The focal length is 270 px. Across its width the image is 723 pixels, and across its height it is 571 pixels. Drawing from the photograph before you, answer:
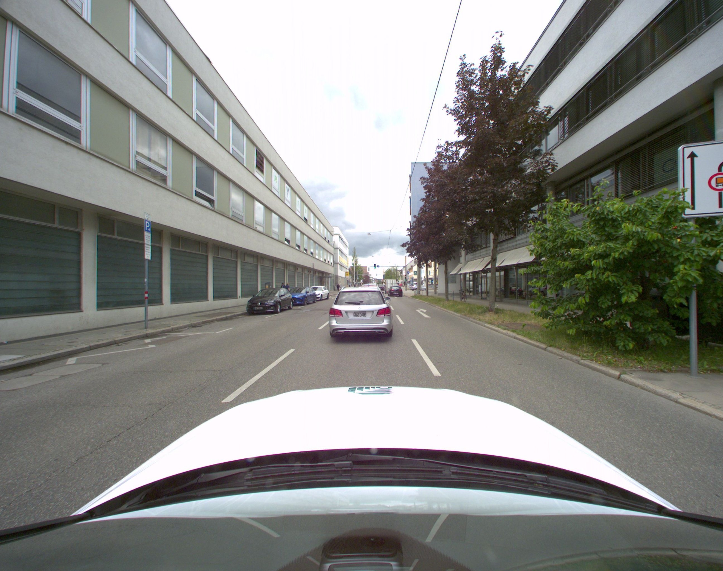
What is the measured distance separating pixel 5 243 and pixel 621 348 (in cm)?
1525

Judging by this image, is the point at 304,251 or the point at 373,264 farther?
the point at 373,264

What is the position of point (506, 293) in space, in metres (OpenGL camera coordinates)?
(11.60, -0.81, -22.38)

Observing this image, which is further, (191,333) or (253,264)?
(253,264)

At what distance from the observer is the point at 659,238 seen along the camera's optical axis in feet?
15.2

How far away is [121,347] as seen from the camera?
7212 millimetres

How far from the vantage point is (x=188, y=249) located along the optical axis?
14.4 metres

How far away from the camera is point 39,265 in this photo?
7.96 m

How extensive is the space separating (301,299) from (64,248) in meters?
12.9

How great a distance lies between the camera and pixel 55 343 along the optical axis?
704 centimetres

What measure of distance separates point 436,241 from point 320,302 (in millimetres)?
10862

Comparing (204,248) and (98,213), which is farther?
(204,248)

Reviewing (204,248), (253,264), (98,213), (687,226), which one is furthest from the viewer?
(253,264)

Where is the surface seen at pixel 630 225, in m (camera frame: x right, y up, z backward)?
(4.25, 0.93, -4.35)

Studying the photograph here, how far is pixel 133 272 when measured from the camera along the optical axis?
11012 millimetres

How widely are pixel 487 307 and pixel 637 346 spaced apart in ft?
28.8

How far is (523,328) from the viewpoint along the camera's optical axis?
8.24m

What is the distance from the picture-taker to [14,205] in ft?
27.5

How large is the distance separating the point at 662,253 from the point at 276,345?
7870 mm

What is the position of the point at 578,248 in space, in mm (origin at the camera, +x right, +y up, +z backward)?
(4734, 792, -6037)

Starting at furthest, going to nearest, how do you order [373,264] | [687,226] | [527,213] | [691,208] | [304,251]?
[373,264], [304,251], [527,213], [687,226], [691,208]

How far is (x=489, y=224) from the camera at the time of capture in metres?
12.4

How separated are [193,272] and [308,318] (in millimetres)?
7482
